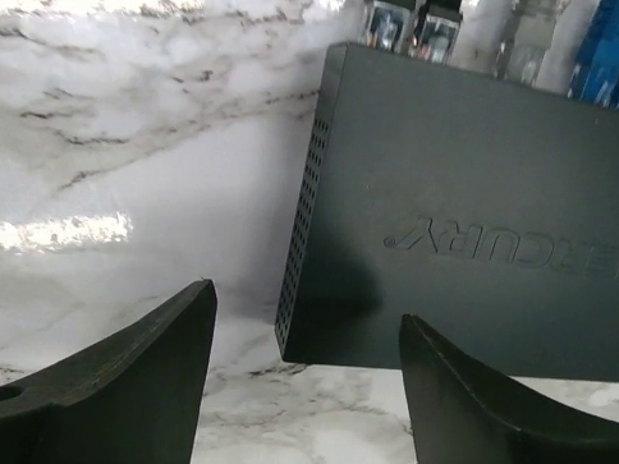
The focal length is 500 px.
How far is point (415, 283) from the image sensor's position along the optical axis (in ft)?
0.528

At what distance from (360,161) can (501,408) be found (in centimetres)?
8.6

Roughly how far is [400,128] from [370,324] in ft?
0.205

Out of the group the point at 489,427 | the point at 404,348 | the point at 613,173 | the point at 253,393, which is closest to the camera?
the point at 489,427

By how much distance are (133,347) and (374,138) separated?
86 millimetres

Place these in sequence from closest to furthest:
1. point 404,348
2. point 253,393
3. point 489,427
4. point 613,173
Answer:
point 489,427 → point 404,348 → point 613,173 → point 253,393

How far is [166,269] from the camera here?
0.171m

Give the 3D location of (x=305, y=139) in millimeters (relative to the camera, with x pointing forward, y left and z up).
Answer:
(167, 1, 30)

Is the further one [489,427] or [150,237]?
[150,237]

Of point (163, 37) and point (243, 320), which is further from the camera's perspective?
point (243, 320)

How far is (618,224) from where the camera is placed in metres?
0.169

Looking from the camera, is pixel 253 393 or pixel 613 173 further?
pixel 253 393

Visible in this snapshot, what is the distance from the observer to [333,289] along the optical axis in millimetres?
156

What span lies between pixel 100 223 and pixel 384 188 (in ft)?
0.298

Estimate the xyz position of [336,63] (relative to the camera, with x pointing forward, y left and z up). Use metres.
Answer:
(0.144, -0.008, 0.047)

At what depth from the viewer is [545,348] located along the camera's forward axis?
0.179 m

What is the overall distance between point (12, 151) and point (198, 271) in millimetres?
66

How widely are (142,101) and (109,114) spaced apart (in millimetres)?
11

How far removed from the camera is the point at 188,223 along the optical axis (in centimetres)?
16.8

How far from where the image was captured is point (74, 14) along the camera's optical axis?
14.5 cm

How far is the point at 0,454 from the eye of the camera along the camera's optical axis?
5.4 centimetres

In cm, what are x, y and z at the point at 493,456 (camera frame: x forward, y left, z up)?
(7.2, -2.8, -3.4)

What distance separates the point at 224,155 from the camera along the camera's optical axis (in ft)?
0.536
